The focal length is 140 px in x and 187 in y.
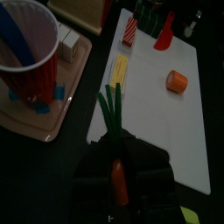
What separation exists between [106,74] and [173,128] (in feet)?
0.595

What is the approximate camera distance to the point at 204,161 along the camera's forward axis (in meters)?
0.306

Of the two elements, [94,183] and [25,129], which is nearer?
[94,183]

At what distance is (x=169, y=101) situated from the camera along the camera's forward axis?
13.32 inches

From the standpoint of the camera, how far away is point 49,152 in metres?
0.235

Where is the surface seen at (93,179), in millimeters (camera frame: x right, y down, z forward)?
(-10, 26, 71)

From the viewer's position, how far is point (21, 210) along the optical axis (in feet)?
0.656

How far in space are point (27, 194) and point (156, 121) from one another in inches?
10.34

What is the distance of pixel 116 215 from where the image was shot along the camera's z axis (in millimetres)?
228

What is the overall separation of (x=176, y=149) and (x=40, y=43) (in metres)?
0.304

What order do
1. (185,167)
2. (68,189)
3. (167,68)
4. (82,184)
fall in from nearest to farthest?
(82,184), (68,189), (185,167), (167,68)

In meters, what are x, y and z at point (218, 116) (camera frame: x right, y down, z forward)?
(0.285, 0.007, 0.365)

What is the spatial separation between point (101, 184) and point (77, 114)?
211mm

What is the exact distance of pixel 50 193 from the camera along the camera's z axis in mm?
215

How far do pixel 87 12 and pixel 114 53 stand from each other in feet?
0.314

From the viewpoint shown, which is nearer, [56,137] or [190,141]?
[56,137]

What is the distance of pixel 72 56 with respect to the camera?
0.287 metres

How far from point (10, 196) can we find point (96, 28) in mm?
312

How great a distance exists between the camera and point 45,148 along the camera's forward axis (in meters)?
0.236

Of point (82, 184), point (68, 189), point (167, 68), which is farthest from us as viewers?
point (167, 68)

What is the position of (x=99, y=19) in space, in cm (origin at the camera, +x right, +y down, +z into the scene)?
(-3.1, -17.0, 32.9)

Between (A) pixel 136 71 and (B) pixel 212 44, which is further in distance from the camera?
(B) pixel 212 44

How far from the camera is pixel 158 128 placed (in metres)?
0.304
